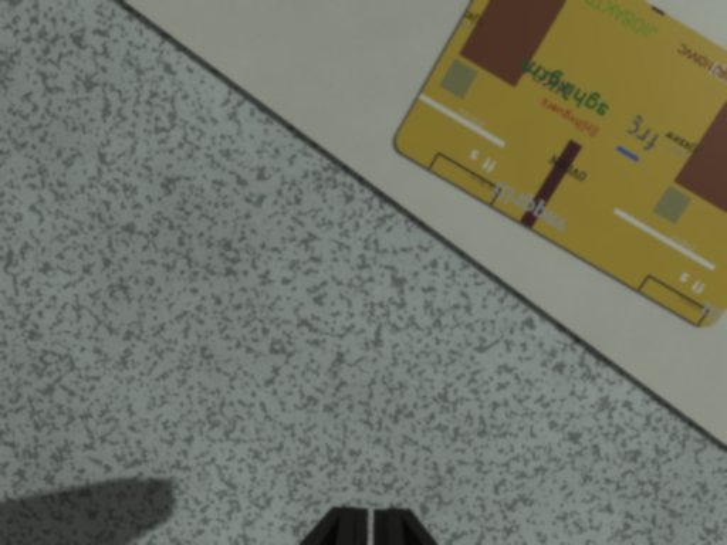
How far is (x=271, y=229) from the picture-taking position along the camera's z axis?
6.24 inches

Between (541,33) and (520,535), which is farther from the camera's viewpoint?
(520,535)

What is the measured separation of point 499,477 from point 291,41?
116mm

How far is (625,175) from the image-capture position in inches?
5.92

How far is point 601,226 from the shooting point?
0.15 metres

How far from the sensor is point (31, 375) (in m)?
0.17

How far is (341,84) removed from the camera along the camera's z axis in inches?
5.92

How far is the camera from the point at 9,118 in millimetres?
157

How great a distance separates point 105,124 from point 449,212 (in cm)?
8.3

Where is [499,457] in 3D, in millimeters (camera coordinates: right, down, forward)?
(34, 46, 166)

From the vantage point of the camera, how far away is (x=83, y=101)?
0.15 meters

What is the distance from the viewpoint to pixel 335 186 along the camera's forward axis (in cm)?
15.6

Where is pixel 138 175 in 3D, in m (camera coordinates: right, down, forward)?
(-0.053, -0.023, 0.158)

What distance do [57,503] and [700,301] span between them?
0.17 m

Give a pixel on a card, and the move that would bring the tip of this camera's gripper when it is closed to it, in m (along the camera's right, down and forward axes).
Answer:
[591, 136], offset (0.050, -0.074, 0.039)

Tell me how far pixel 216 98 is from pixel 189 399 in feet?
0.24
